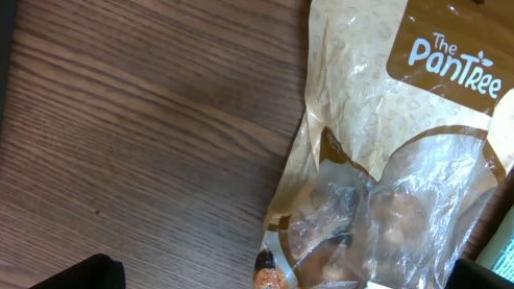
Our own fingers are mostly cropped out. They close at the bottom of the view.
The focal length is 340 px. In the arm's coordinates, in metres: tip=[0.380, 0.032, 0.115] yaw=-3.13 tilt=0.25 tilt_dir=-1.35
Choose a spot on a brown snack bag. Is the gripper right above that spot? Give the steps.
Brown snack bag: pixel (448, 66)
Going straight down, the gripper lands at: (287, 172)
Error right in the image ≈ 0.075 m
Error up in the image ≈ 0.062 m
Image right, in the arm's axes = (cos(yaw), sin(yaw)) = (cos(-3.13), sin(-3.13)) = (-1.000, -0.012)
Image up, in the arm's axes = (-sin(yaw), cos(yaw)) = (0.012, -1.000)
Move = error right × image right + error up × image up = 0.075 × (-1.000, -0.012) + 0.062 × (0.012, -1.000) = (-0.074, -0.063) m
Target = tip + move = (0.380, 0.032) + (-0.074, -0.063) = (0.306, -0.031) m
Length of the move = √((-0.074)² + (-0.063)²) = 0.097 m
Lined up (within 0.02 m)? 0.097 ≥ 0.02, so no
